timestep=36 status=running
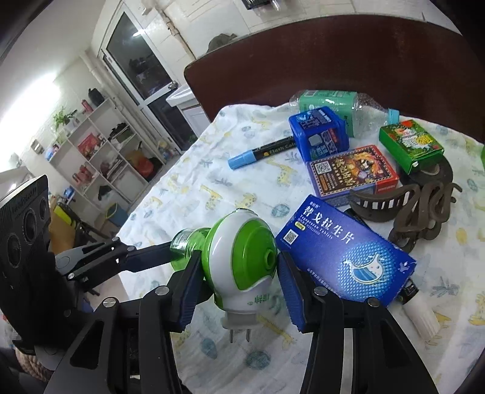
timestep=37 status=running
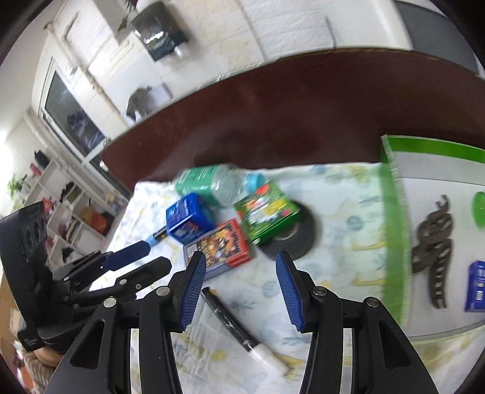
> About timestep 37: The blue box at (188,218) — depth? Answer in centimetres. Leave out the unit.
22.6
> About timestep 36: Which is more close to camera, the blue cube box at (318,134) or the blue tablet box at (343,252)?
blue tablet box
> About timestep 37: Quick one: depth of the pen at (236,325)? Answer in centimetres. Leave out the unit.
16.1
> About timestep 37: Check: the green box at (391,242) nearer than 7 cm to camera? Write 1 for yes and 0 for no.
0
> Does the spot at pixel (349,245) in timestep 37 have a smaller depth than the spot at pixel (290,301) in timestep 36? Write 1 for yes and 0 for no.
0
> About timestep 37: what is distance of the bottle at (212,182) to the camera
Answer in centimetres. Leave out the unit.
24.7
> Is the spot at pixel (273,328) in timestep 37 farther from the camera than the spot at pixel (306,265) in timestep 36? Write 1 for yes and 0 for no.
1
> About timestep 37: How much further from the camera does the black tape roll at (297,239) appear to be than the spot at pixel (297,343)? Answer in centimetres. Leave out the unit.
5.0
